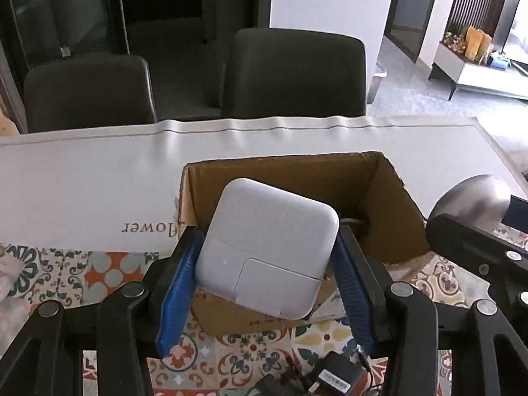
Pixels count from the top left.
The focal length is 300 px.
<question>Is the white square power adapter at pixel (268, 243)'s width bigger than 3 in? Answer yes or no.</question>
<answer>no</answer>
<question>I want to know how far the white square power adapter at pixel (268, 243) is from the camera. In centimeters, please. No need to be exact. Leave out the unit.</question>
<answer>10</answer>
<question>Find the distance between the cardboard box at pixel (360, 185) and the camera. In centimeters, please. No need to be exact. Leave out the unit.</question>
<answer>38</answer>
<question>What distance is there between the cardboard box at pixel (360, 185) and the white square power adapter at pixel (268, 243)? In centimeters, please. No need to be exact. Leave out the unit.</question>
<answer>31</answer>
